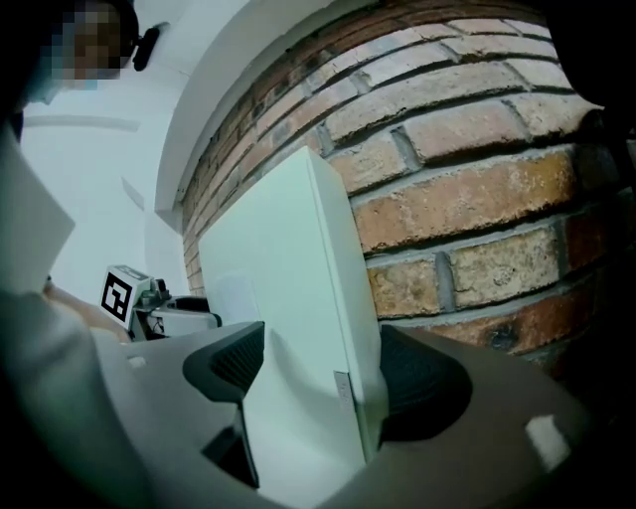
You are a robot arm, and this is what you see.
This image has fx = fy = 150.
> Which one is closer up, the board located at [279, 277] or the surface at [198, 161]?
The board located at [279, 277]
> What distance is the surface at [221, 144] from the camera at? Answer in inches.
12.1 inches
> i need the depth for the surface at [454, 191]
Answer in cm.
8.7 centimetres
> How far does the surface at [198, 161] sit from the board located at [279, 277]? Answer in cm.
66.2 centimetres
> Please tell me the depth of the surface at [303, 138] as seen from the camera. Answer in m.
0.162 metres
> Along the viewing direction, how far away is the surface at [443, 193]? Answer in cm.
9.2 centimetres
